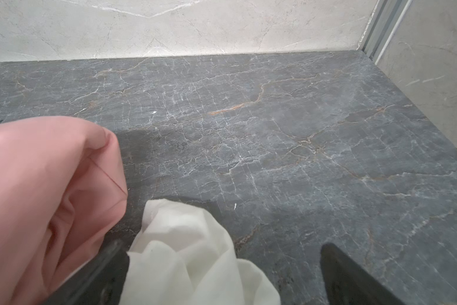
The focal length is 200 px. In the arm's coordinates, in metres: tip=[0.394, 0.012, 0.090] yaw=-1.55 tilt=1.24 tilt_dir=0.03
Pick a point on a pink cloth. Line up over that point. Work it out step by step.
Pink cloth: at (39, 188)
Going straight down, the gripper lands at: (223, 287)
Gap right in the image ≈ -0.081 m
Gap up in the image ≈ 0.019 m
Image right, in the arm's axes = (cos(yaw), sin(yaw)) = (cos(-1.55), sin(-1.55)) = (0.021, -1.000)
Image up, in the arm's axes = (-sin(yaw), cos(yaw)) = (1.000, 0.021)
Move = gap right × image right + gap up × image up = -0.081 × (0.021, -1.000) + 0.019 × (1.000, 0.021) = (0.017, 0.081) m
New position = tip + move = (0.394, 0.012) + (0.017, 0.081) = (0.411, 0.093) m
Length of the move = √(0.017² + 0.081²) = 0.083 m
Lined up before moving (within 0.02 m)? 0.083 ≥ 0.02, so no
